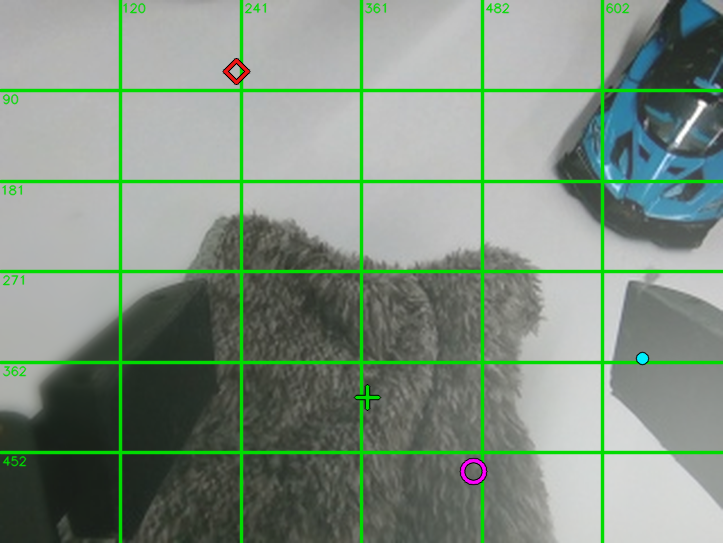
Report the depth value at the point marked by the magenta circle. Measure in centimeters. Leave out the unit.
11.6

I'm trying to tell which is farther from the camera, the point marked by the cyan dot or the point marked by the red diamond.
point marked by the red diamond

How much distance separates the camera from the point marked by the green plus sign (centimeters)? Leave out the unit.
13.1

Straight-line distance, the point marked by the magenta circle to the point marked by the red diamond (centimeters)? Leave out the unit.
20.2

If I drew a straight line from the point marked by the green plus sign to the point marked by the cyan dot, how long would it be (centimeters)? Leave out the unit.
6.9

